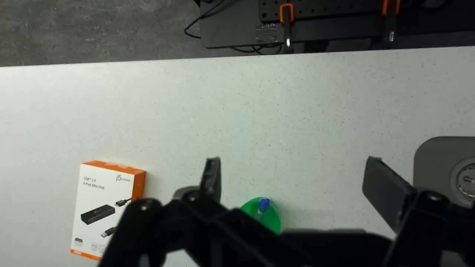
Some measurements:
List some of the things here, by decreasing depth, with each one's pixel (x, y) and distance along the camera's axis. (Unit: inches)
- white orange box: [105, 190]; 22.0 in
- blue marker: [264, 204]; 18.3 in

